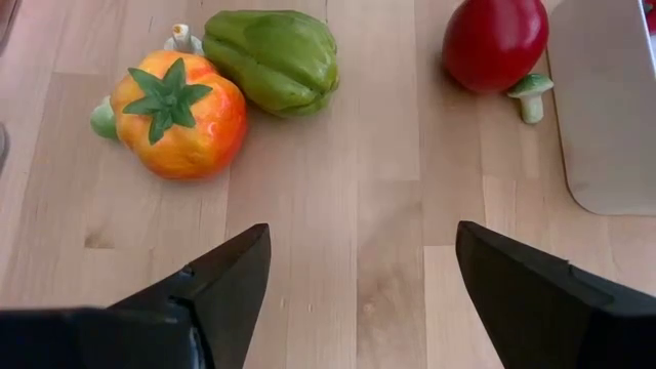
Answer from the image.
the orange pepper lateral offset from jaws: left 0.093 m
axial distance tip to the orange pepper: 0.092 m
